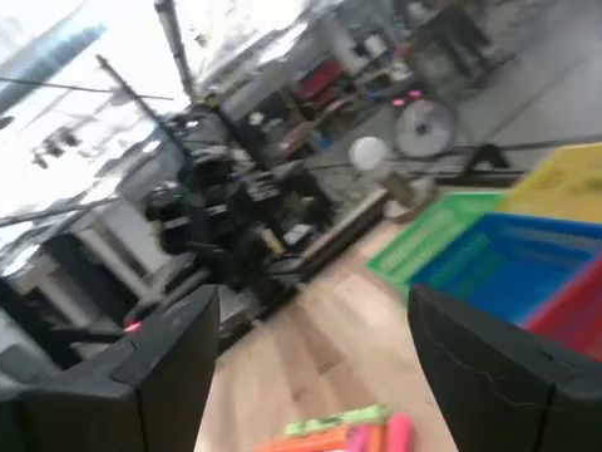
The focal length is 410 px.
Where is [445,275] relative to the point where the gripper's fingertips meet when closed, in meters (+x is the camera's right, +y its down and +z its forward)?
(0.146, 0.032, 0.323)

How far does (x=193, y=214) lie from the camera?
578 mm

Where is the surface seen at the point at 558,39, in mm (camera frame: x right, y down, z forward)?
(2017, -1462, 3311)

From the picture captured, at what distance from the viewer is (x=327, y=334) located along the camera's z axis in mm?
570

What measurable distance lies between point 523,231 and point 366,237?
387 mm

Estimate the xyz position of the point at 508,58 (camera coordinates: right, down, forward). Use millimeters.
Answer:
(1785, -1445, 3617)

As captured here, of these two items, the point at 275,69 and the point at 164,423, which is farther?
the point at 275,69

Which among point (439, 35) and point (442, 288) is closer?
point (442, 288)

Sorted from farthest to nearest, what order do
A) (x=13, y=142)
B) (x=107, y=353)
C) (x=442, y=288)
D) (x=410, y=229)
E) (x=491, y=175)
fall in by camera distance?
(x=13, y=142) → (x=491, y=175) → (x=410, y=229) → (x=442, y=288) → (x=107, y=353)

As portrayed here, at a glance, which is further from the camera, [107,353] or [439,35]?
[439,35]

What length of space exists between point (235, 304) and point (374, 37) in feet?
11.955

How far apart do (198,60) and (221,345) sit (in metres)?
3.471

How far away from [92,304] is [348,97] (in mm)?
2965

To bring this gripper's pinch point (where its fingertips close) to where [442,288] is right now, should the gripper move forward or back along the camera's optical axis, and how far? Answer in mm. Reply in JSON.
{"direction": "forward", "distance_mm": 322}

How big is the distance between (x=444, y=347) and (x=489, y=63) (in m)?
4.181

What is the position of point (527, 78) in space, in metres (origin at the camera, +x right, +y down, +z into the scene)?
(1.838, -1.200, 3.422)

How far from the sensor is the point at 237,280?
75.2cm

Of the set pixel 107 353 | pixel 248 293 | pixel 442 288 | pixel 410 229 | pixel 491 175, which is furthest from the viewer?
pixel 248 293

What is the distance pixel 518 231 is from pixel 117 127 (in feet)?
12.884

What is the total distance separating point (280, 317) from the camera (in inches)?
28.83

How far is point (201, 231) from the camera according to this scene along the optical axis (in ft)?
1.900

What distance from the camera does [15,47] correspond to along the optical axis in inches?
119.45

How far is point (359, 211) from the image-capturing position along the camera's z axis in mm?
874

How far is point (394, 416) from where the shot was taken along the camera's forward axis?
371 mm

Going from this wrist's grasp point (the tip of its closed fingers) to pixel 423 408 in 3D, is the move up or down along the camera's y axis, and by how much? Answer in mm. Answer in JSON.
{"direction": "down", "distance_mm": 139}

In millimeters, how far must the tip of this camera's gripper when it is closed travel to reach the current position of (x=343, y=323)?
476

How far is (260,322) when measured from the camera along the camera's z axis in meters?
0.761
